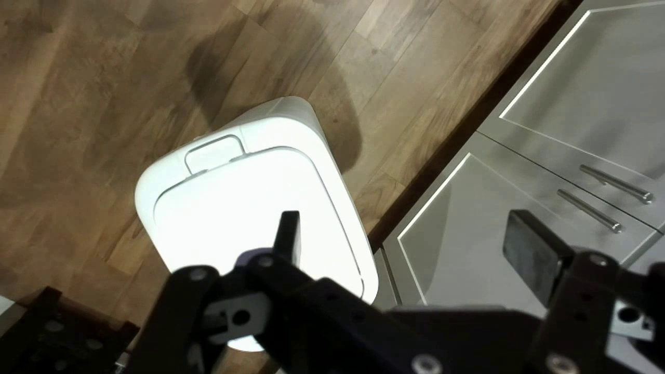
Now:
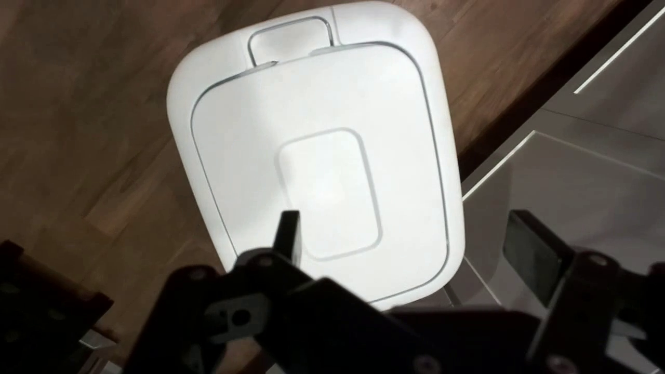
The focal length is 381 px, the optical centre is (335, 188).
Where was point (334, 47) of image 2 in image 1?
[245, 154]
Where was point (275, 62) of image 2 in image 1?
[205, 170]
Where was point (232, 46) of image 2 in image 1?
[174, 162]
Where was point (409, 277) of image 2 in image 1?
hidden
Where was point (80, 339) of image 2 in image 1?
[115, 362]
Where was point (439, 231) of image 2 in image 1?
[353, 270]
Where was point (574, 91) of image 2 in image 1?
[500, 116]
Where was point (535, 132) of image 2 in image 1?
[470, 154]
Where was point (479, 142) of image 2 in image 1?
[435, 158]
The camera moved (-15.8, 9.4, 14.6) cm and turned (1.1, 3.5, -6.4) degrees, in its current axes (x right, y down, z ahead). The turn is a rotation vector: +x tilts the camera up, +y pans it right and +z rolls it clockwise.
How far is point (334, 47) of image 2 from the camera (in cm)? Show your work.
Match in image 1: (245, 154)
Lens distortion: small
Without the rotation = (245, 154) rotated by (-1.1, -3.5, 6.4) degrees = (224, 150)
Shift in x = 224 - 334 = -110 px
Pixels from centre = 224 - 335 = -111 px
Depth = (focal length * move right - pixels from centre * move ahead) / shift = (381 * (-15.8) - (-111) * 14.6) / (-110) = (-6019.8 - (-1620.6)) / (-110) = -4399.2 / (-110) = 40.0 cm
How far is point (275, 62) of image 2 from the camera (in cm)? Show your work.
Match in image 1: (205, 170)
Lens distortion: small
Without the rotation = (205, 170) rotated by (-1.1, -3.5, 6.4) degrees = (181, 161)
Shift in y = 161 - 62 = 99 px
Pixels from centre = 161 - 188 = -27 px
Depth = (focal length * move down - pixels from centre * move ahead) / shift = (381 * 9.4 - (-27) * 14.6) / 99 = (3581.4 - (-394.2)) / 99 = 3975.6 / 99 = 40.2 cm
